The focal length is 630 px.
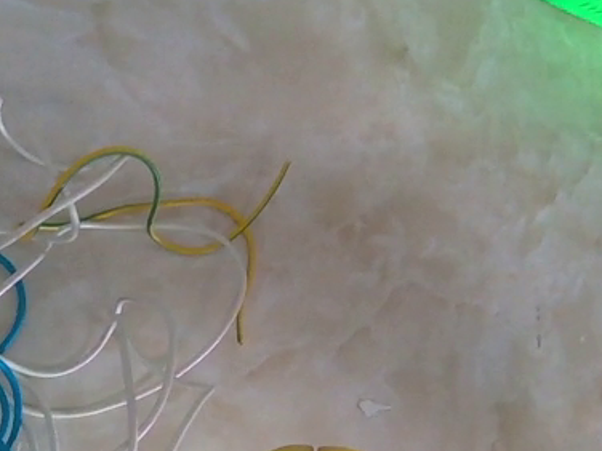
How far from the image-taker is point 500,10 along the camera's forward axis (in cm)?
33.3

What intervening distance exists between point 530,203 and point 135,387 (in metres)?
0.222

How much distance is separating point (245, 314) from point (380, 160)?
3.60 inches

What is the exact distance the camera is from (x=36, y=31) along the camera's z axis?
0.189 metres

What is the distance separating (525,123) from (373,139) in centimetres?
11.2

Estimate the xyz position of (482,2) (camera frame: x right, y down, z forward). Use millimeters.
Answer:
(93, -115, 326)

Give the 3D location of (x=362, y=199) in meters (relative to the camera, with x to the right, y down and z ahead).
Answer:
(0.025, -0.011, 0.254)

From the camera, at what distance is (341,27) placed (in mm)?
264

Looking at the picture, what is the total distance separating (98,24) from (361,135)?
0.109 meters

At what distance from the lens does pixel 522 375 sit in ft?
0.965

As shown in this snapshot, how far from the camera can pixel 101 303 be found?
0.186 metres

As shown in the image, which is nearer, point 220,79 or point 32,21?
point 32,21

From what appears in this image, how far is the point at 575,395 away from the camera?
31.6cm

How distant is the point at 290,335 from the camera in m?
0.222

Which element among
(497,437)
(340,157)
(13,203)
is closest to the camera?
(13,203)

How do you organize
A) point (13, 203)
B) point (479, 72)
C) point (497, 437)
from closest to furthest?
point (13, 203)
point (497, 437)
point (479, 72)

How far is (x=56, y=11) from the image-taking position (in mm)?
194

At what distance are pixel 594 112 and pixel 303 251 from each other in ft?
0.778

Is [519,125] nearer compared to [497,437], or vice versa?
[497,437]

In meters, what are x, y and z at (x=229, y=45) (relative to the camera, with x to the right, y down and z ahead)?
(-0.026, -0.065, 0.229)

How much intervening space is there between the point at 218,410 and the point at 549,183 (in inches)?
8.76

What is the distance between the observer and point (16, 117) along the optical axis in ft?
0.596

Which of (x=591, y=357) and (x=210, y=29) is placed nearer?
(x=210, y=29)
